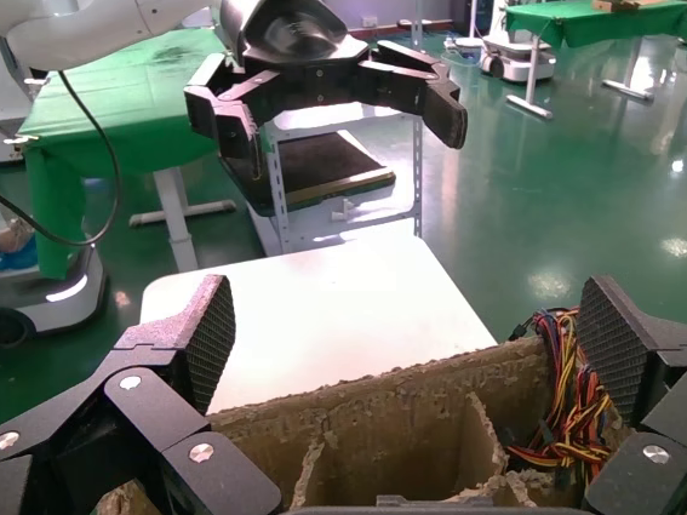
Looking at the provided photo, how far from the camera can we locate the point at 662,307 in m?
1.823

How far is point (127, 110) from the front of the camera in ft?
4.555

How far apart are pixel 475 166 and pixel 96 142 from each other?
2084 millimetres

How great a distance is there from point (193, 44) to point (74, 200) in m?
0.863

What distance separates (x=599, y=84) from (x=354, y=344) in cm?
396.8

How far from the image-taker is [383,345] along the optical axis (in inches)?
35.47

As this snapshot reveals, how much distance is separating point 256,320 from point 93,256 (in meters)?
1.397

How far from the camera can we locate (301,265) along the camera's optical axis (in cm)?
110.2

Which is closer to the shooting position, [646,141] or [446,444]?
[446,444]

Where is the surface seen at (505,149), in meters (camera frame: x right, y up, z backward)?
(0.958, 0.635, -3.059)

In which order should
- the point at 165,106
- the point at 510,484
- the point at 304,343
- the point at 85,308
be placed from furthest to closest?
the point at 85,308, the point at 165,106, the point at 304,343, the point at 510,484

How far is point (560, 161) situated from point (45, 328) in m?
2.584

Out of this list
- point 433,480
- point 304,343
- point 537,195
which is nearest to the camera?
point 433,480

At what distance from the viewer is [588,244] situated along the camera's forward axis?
2.185 m

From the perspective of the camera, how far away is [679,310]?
70.85 inches

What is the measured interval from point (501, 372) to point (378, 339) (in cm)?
44.6

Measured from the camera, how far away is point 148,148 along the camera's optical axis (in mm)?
1365

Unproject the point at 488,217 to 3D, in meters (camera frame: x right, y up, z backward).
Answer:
(0.679, 0.186, -2.426)

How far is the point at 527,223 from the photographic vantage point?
2359mm

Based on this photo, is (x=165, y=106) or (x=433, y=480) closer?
(x=433, y=480)

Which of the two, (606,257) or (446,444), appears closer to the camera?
(446,444)

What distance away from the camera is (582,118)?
339.8 cm

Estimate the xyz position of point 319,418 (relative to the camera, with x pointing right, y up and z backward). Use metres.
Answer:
(-0.020, -0.137, -0.451)
